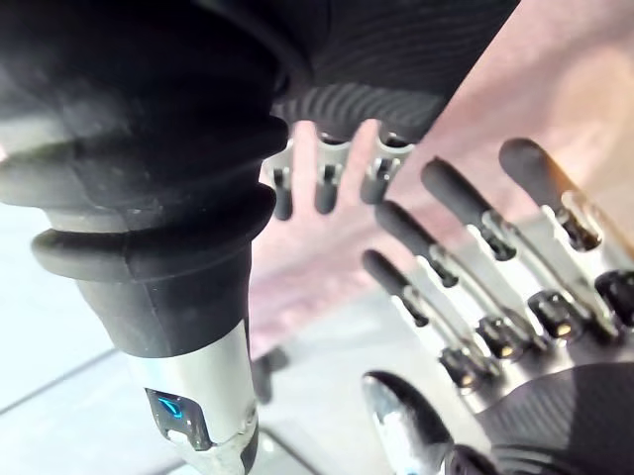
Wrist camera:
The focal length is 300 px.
Range to the spot at pixel column 181, row 219? [meters] Round it.
0.05 metres
What's the camera depth reading for the spot at pixel column 194, row 450?
(a) 0.13 metres (b) 0.19 metres (c) 0.08 metres (d) 0.06 metres
c
distance from camera to the spot at pixel column 382, row 109?
(a) 0.06 metres (b) 0.02 metres (c) 0.03 metres (d) 0.09 metres
d
If you measured straight from the spot at pixel column 382, row 109 to the spot at pixel column 491, row 404 with a ruler, what would you get?
(a) 0.07 metres (b) 0.13 metres (c) 0.24 metres
b
